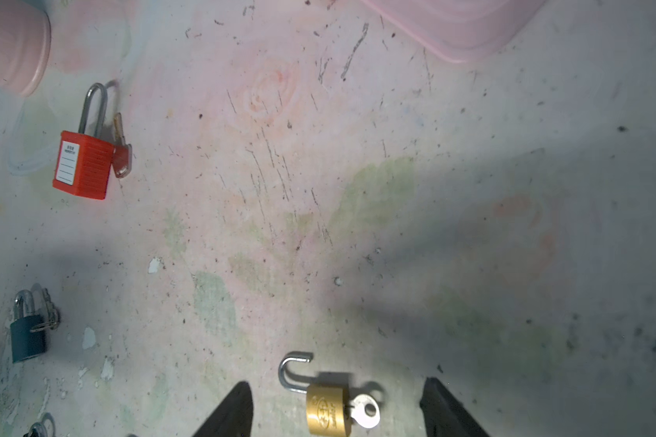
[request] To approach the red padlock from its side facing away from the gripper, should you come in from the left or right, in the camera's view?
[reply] left
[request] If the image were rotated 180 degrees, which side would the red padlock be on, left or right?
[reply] right
